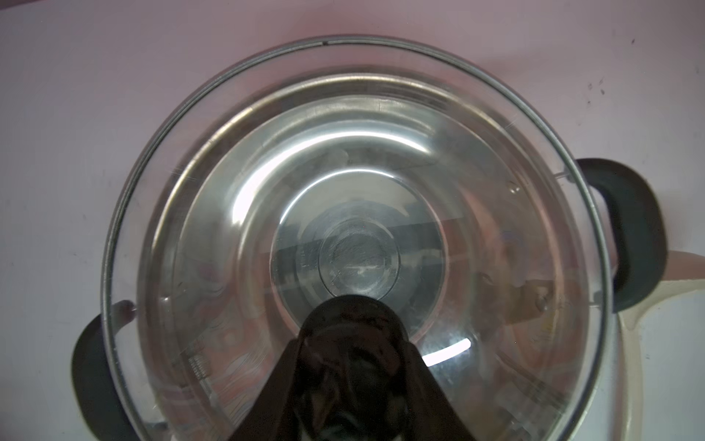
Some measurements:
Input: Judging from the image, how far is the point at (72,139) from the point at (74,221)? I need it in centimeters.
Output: about 8.0 centimeters
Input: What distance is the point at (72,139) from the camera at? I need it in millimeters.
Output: about 259 millimeters
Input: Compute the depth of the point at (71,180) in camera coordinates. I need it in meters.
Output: about 0.260 meters
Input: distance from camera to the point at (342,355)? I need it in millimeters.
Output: about 75 millimeters
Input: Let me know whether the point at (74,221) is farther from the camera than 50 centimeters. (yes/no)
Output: no
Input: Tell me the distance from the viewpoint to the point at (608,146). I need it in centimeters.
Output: about 25.8 centimeters
